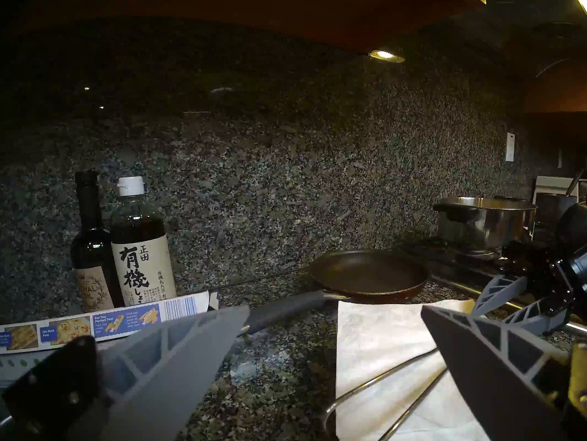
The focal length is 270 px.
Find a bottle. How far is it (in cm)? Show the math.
Location: (138, 233)
Edge pixels: (111, 243), (166, 234)
Span in pixels = √((166 − 111)² + (243 − 234)²) = 56 px
True span ≈ 6.5 cm
Depth = focal length × true span / span in pixels = 270 × 6.5 / 56 = 31.3 cm
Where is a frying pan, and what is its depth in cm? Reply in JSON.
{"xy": [369, 276], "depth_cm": 48.3}
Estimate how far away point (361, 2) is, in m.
0.365
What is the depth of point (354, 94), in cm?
55.2
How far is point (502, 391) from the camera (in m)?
0.062
